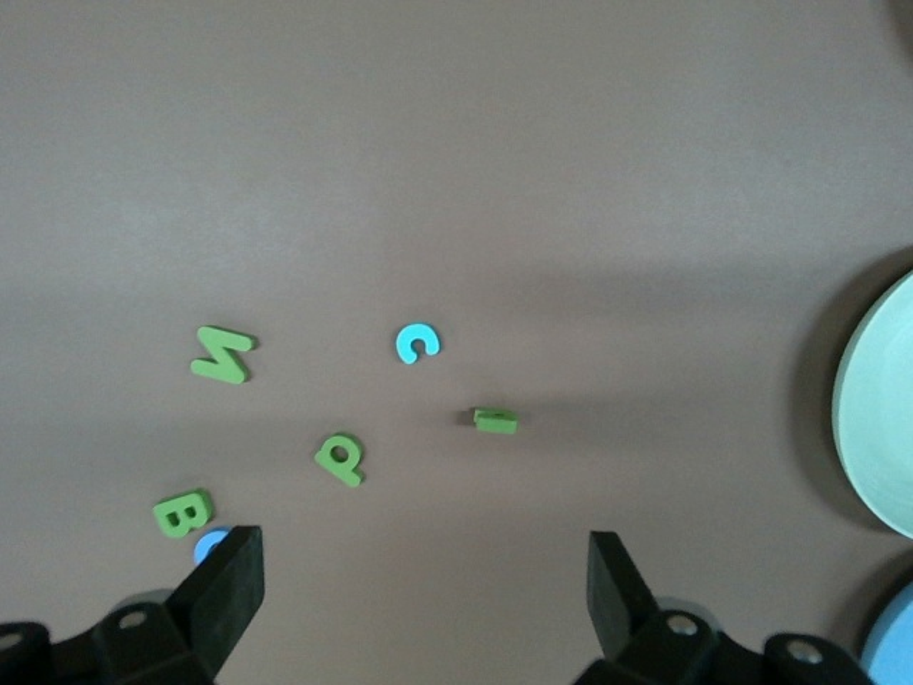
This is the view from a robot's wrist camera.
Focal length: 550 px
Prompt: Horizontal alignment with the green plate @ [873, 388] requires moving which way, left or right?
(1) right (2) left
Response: 1

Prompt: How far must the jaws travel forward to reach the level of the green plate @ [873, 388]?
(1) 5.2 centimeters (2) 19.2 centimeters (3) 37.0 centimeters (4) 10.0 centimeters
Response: 2

